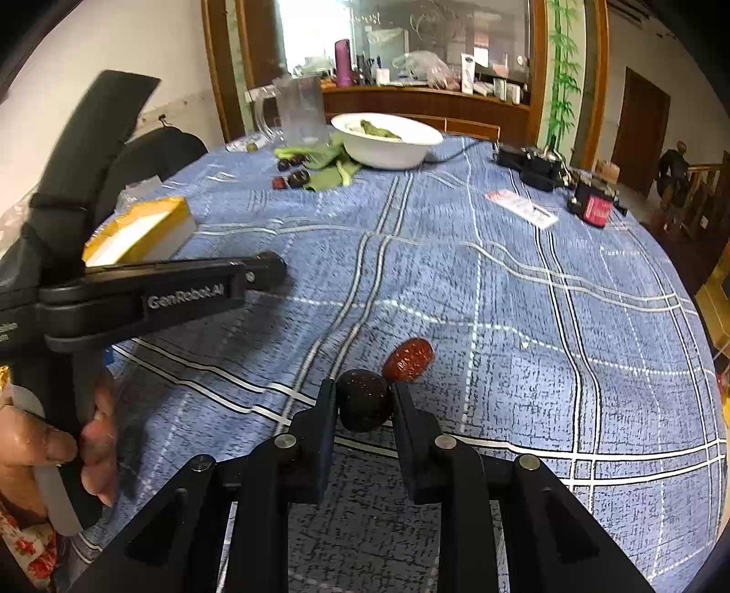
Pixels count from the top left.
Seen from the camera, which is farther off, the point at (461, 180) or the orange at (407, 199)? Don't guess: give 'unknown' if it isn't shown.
unknown
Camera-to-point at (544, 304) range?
~17.3 cm
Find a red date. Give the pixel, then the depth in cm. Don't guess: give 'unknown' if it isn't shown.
(409, 359), 13.8 cm
